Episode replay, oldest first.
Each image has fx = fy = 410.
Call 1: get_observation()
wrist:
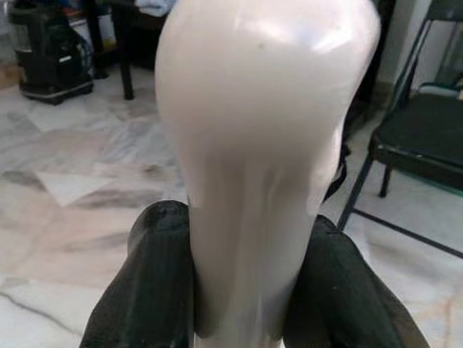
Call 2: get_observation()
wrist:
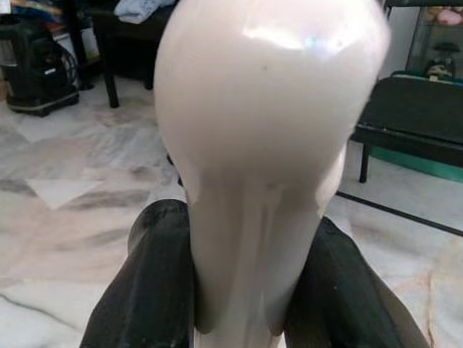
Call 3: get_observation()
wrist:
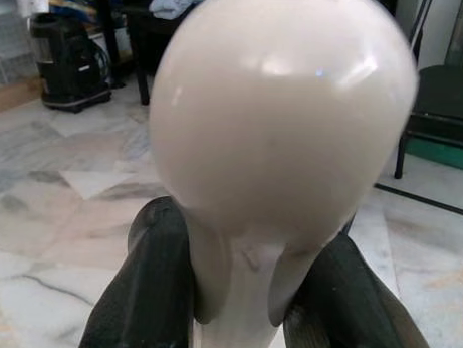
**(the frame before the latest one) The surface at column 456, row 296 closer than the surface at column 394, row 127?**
Nope

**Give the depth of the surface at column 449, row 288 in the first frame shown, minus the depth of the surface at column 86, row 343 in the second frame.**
99.3 centimeters

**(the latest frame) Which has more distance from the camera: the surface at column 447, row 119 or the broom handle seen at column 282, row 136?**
The surface at column 447, row 119

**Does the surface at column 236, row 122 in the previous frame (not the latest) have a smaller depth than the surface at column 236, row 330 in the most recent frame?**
Yep

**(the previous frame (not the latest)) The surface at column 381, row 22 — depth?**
6.3 centimeters

